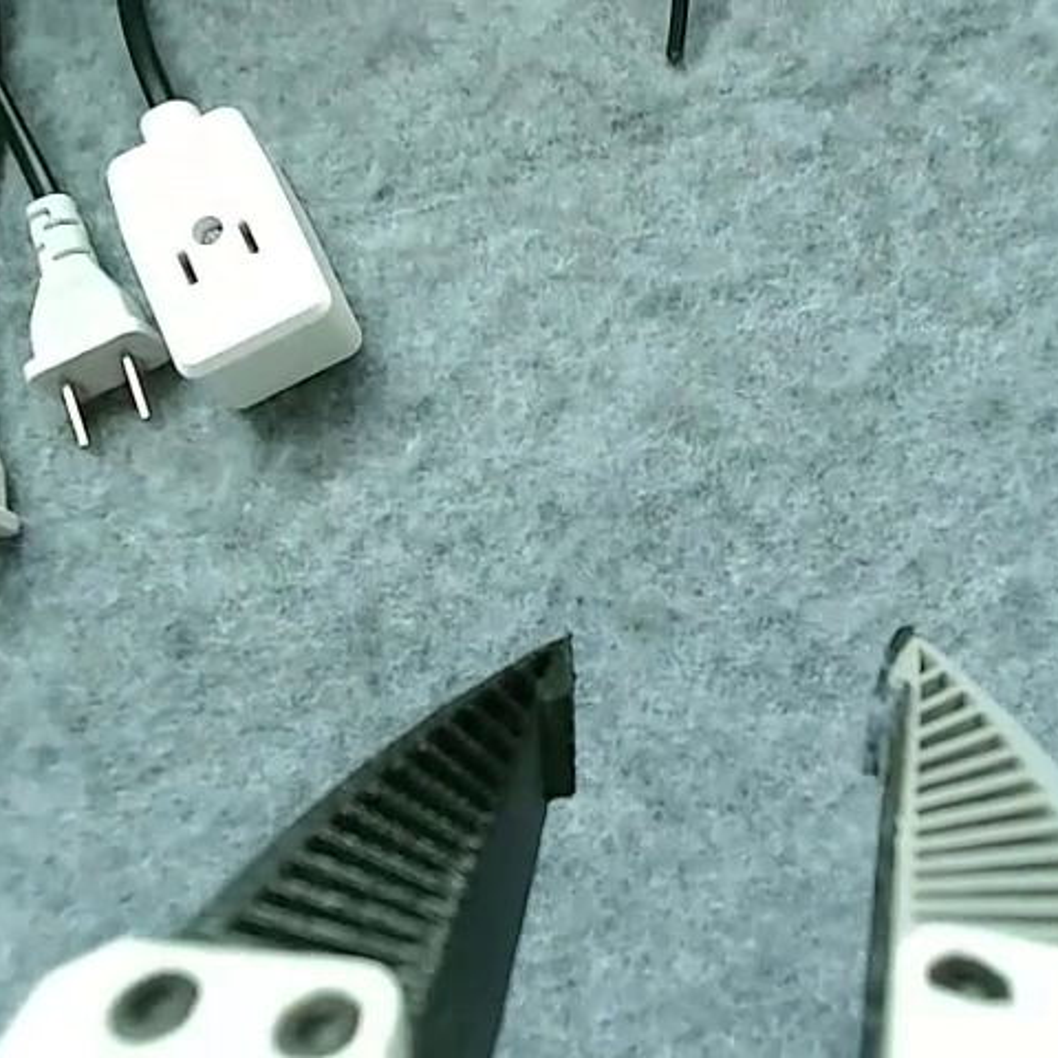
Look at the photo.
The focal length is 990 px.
1. Need to know how long the white plug at <254, 314> is before moving on. Round it.
2 inches
2. How far does the white plug at <254, 314> lie from the point of view of this shot? Round it.
7 inches
3. Before the grasp: does the white plug at <254, 314> fit within a 2 inches grip aperture?
Yep
